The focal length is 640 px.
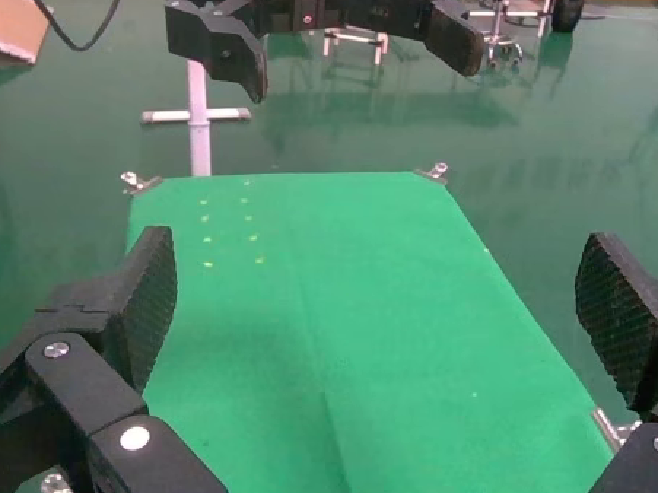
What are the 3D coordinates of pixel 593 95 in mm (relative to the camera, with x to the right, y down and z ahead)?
(1482, -849, 3495)

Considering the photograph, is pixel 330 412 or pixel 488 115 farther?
pixel 488 115

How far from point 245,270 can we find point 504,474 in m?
0.487

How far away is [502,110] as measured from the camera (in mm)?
3306

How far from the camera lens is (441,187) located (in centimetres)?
124.2

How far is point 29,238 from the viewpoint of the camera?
2068mm

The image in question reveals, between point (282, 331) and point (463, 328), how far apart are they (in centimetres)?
25.6

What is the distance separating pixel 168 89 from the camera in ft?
10.018

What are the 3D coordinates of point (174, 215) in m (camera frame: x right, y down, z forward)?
(-0.272, -0.056, 1.123)

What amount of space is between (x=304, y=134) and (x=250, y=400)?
92.41 inches

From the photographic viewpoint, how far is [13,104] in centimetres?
289.9

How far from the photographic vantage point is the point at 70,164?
2454 mm

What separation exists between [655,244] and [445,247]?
1697mm

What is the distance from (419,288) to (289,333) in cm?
21.9

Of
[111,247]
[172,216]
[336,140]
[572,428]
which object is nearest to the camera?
[572,428]

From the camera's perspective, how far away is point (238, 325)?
0.905 meters

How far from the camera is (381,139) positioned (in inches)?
118.80

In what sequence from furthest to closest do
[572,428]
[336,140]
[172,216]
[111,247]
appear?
[336,140], [111,247], [172,216], [572,428]

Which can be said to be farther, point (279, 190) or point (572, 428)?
point (279, 190)

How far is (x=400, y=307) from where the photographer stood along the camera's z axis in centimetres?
94.7

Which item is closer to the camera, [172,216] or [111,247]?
[172,216]

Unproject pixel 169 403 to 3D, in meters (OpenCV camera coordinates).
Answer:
(-0.195, 0.191, 0.794)

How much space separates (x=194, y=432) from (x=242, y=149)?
2.247 meters
